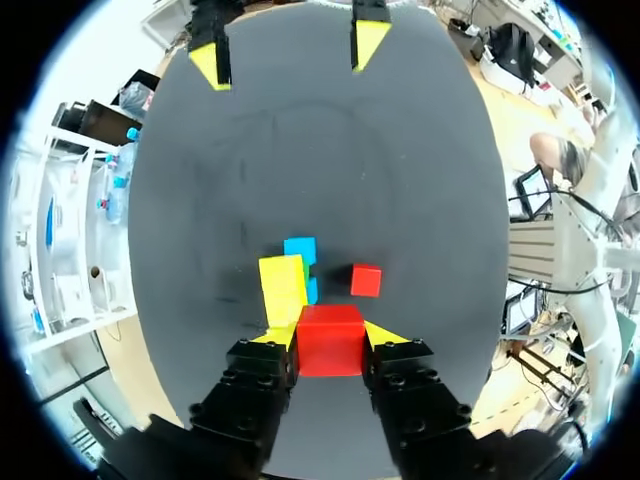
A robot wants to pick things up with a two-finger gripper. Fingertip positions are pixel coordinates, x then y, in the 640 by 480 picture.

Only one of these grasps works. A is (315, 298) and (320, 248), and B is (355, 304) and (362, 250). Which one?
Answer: B

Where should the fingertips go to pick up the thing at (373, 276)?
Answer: [[342, 276], [385, 279]]

